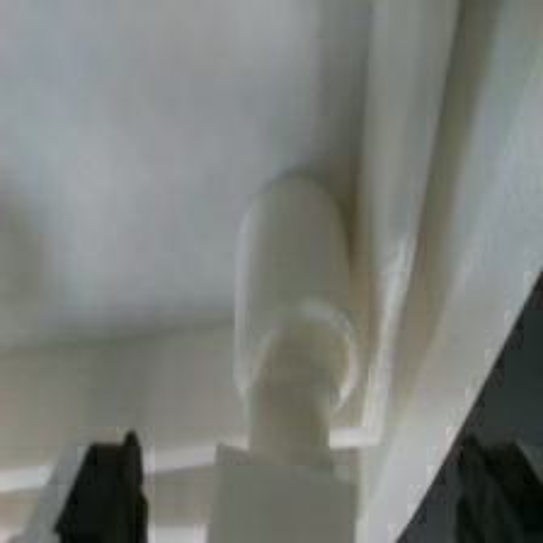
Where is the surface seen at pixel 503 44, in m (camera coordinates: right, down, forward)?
(0.040, -0.022, 0.068)

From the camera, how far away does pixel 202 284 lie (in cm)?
12.2

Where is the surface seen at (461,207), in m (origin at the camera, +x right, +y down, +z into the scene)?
(0.040, -0.007, 0.081)

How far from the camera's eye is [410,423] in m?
0.11

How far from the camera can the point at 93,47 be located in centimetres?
8.7

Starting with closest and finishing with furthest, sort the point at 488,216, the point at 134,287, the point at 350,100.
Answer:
1. the point at 488,216
2. the point at 350,100
3. the point at 134,287

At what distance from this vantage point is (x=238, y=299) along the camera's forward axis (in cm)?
10.5

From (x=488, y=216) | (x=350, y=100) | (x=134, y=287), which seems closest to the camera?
(x=488, y=216)

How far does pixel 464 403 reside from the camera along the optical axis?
0.354ft

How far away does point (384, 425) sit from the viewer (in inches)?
4.65

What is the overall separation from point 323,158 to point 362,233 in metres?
0.02

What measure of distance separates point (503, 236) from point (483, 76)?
0.02 m

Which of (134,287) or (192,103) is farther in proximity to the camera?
(134,287)

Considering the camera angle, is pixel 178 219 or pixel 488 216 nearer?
pixel 488 216

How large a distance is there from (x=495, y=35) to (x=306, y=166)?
0.159 feet

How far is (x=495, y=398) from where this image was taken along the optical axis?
0.17 meters

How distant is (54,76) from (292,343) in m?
0.07

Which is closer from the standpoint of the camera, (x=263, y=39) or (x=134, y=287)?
(x=263, y=39)

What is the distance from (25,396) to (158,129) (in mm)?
69

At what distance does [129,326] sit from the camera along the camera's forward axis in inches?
5.03

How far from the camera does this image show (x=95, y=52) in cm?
8.7

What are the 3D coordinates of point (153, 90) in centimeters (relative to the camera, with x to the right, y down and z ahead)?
(-2.9, -2.4, 9.3)

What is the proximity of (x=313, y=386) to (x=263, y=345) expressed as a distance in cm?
1.4
